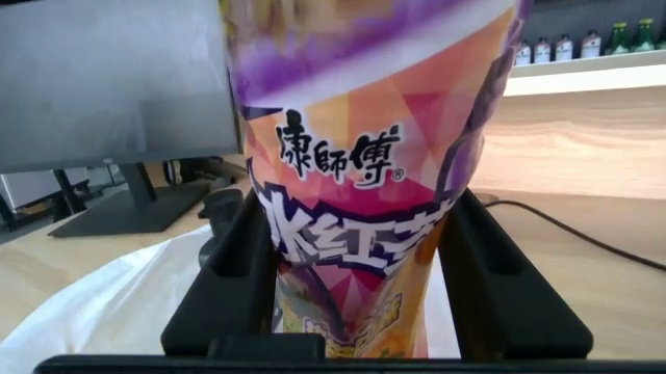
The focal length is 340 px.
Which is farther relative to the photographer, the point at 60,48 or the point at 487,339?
the point at 60,48

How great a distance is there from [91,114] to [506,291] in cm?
69.6

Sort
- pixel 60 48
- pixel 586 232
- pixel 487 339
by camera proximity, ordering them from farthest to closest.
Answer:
pixel 60 48, pixel 586 232, pixel 487 339

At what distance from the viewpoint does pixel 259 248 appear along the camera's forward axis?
0.291ft

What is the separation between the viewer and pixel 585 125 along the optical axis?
1.417 ft

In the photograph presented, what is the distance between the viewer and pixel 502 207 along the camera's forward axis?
46.7 centimetres

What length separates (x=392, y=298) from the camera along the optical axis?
96mm

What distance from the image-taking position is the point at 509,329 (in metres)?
0.07

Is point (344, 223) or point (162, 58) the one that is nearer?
point (344, 223)

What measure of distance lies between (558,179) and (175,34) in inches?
23.32

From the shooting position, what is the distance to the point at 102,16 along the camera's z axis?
50.7cm

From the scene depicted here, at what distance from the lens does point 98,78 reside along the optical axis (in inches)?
21.86

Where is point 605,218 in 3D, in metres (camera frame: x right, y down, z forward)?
(0.331, 0.038, 0.409)

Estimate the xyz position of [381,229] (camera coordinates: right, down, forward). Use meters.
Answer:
(0.011, 0.010, 0.077)

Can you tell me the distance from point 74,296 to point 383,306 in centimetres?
27.1

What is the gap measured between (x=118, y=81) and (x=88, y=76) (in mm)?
58

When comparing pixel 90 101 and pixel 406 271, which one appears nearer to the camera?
pixel 406 271

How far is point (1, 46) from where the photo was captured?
1.827ft

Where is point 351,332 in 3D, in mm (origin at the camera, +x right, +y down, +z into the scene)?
(5, 43, 99)

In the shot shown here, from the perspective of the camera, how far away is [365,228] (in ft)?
0.25

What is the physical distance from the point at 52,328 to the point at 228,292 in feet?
0.86

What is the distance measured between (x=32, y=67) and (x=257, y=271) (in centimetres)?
72.1

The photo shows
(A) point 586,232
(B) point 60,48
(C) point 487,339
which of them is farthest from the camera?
(B) point 60,48
